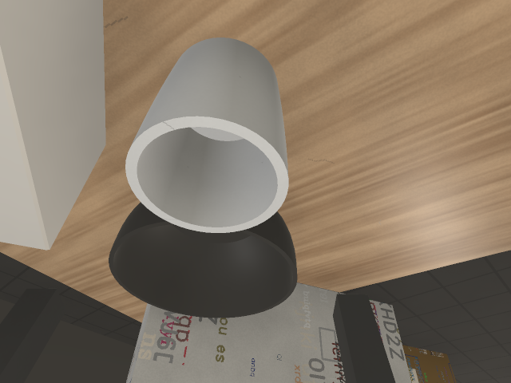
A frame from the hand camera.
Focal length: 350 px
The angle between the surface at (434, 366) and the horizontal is 90°.
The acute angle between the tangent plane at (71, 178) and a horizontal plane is 90°.
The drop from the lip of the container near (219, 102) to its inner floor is 0.04m.
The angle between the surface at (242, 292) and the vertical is 8°.
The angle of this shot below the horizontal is 44°.
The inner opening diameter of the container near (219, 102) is 0.04m.
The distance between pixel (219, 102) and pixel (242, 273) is 0.13m.
